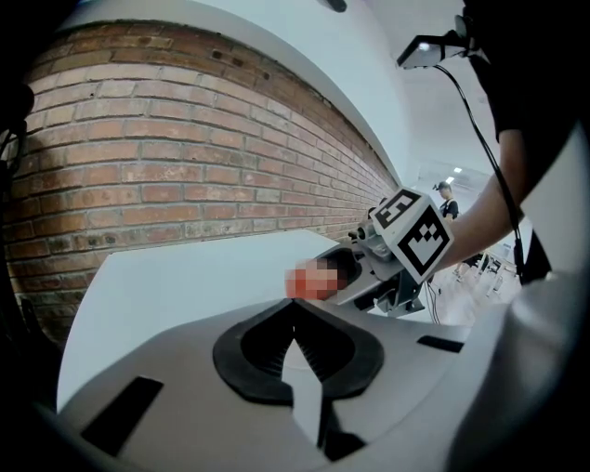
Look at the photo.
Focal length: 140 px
Looking at this photo, is the spot at pixel column 221, row 283 farther from the camera than the spot at pixel column 240, row 190? Reply YES or NO.
=> NO
Looking at this photo, is the spot at pixel column 399, row 247 farther from the camera than the spot at pixel column 225, row 275? Reply YES or NO.
=> NO
Looking at this photo, is the spot at pixel column 255, row 319 farther from the camera than the spot at pixel column 232, row 168? Reply YES or NO.
=> NO
How far does the camera sit from the spot at pixel column 347, row 244? Answer in a sentence.
=> Measured from the camera, the spot at pixel column 347, row 244 is 8.2 inches away.
The spot at pixel column 399, row 247 and the spot at pixel column 232, row 168: distance? Answer in a sentence.
=> The direct distance between the spot at pixel column 399, row 247 and the spot at pixel column 232, row 168 works out to 18.8 inches.
